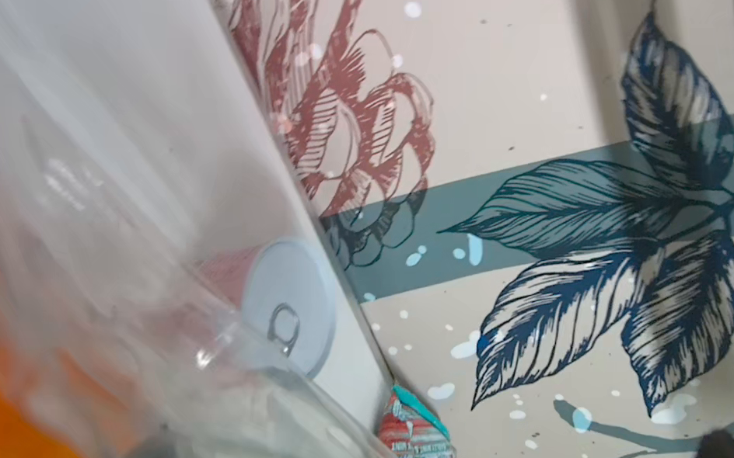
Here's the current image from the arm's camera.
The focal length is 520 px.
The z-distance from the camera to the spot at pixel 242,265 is 28.3 cm.
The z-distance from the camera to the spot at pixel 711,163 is 33.0 cm.
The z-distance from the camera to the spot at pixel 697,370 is 41.8 cm.
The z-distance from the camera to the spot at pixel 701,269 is 37.2 cm.
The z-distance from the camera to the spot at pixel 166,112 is 32.0 cm.
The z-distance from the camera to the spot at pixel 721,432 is 9.8 cm.
